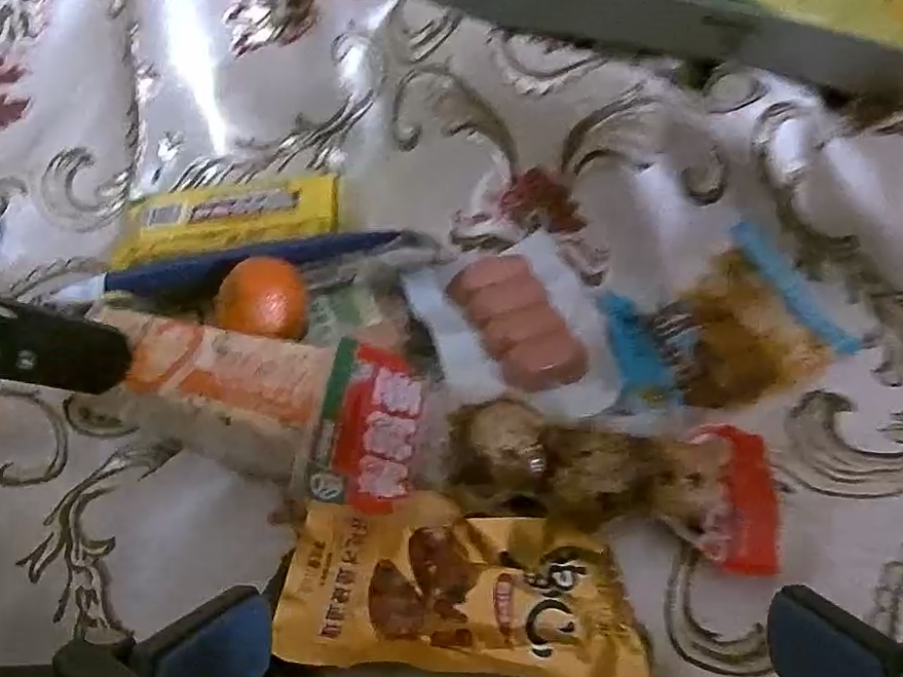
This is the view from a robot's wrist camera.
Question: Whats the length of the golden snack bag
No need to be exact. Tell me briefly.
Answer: Roughly 10 cm at its longest.

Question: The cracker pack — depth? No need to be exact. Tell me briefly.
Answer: Roughly 23 cm from the viewpoint.

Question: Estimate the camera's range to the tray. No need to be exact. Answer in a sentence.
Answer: I'd say 32 cm.

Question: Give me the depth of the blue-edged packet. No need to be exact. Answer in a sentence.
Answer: It's 28 cm away.

